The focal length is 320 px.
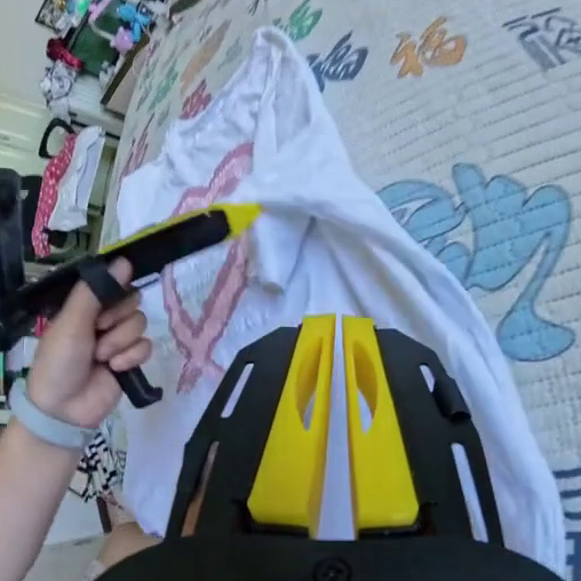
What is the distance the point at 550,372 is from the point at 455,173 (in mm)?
139

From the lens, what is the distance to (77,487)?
0.536m

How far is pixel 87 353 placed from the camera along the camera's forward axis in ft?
0.648

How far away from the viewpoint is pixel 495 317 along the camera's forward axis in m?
0.160

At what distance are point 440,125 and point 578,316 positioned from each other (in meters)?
0.160

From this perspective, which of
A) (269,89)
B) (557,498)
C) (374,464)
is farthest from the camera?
(269,89)

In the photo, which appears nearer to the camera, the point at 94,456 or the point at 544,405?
the point at 544,405

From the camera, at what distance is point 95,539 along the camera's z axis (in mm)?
2158

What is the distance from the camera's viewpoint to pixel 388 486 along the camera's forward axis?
0.057 m

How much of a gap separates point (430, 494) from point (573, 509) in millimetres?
157

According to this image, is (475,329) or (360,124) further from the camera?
(360,124)

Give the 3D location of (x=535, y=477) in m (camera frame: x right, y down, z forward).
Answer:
(0.131, 0.100, 0.121)

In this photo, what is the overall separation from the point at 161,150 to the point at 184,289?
353 mm

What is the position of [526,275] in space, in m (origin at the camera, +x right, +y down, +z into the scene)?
(0.133, -0.012, 0.151)

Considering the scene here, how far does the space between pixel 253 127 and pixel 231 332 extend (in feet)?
0.780

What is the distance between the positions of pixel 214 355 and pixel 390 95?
304mm

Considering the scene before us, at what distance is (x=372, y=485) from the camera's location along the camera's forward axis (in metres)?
0.058

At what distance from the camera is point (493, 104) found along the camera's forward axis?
176 mm

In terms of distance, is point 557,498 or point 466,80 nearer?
point 557,498

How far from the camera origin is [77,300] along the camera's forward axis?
19.1 centimetres

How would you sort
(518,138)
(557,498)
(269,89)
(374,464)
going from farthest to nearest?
(269,89) > (518,138) > (557,498) > (374,464)

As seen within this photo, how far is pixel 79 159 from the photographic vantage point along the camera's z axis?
1.263 m

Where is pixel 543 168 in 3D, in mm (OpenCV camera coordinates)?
(149, -80, 150)
